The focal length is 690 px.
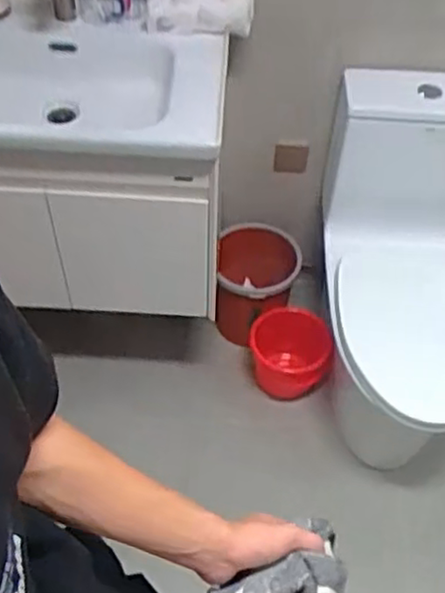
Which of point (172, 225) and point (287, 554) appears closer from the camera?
point (287, 554)

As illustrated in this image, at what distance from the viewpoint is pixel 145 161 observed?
131.2 cm

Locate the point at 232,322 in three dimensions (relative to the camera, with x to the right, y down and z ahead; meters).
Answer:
(0.030, 0.075, 1.947)

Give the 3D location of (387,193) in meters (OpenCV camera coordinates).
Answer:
(0.415, -0.257, 1.746)

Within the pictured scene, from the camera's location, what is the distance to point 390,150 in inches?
65.52

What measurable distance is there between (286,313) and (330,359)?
0.171 m

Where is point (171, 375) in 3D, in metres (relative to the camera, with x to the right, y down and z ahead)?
(-0.148, 0.234, 2.024)

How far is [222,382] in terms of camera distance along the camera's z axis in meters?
2.020

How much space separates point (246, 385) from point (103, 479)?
143.7 centimetres

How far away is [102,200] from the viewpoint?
141.0 cm

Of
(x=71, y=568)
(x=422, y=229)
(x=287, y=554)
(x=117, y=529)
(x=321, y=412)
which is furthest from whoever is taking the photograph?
(x=321, y=412)

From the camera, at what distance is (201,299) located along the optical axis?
1624 mm

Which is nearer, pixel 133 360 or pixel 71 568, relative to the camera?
pixel 71 568

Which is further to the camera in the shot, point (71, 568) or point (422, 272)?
point (422, 272)

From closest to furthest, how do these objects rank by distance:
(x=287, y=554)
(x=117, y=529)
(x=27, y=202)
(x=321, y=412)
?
(x=117, y=529) < (x=287, y=554) < (x=27, y=202) < (x=321, y=412)

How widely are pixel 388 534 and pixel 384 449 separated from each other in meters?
0.236

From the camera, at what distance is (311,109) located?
173.1cm

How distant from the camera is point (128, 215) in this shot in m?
1.445

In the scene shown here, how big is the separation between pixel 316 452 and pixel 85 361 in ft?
2.358

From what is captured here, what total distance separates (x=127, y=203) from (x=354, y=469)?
954 mm

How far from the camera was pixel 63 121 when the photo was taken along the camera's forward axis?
4.977ft

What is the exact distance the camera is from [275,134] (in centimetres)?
184.4

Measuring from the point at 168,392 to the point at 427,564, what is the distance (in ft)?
2.746
